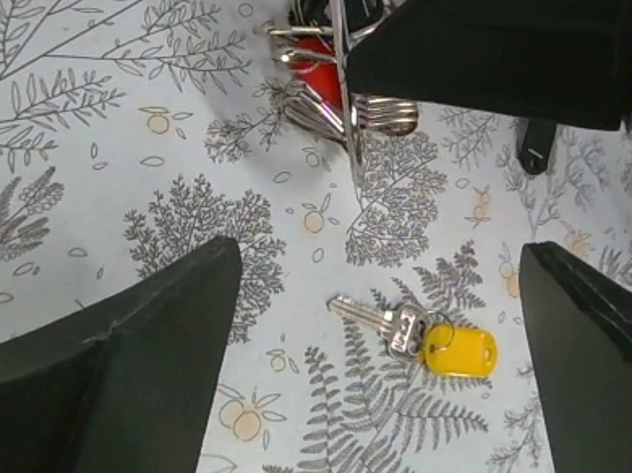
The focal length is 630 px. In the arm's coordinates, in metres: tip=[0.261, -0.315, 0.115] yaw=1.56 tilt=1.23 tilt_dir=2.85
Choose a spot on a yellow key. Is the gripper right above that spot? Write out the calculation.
Yellow key: pixel (456, 350)
Spot straight below the gripper: (204, 285)
Offset right in the picture ≈ 0.115 m
Offset up in the picture ≈ -0.023 m
Picture right, in the arm's axes = (cos(yaw), sin(yaw)) = (cos(1.56), sin(1.56)) = (0.011, 1.000)
Picture up, in the arm's axes = (-sin(yaw), cos(yaw)) = (-1.000, 0.011)
Move = offset right × picture right + offset up × picture up = 0.115 × (0.011, 1.000) + (-0.023) × (-1.000, 0.011) = (0.024, 0.115) m
New position = tip + move = (0.261, -0.315) + (0.024, 0.115) = (0.285, -0.200) m
Length of the move = √(0.024² + 0.115²) = 0.117 m
Lined up (within 0.02 m)? 0.117 ≥ 0.02, so no
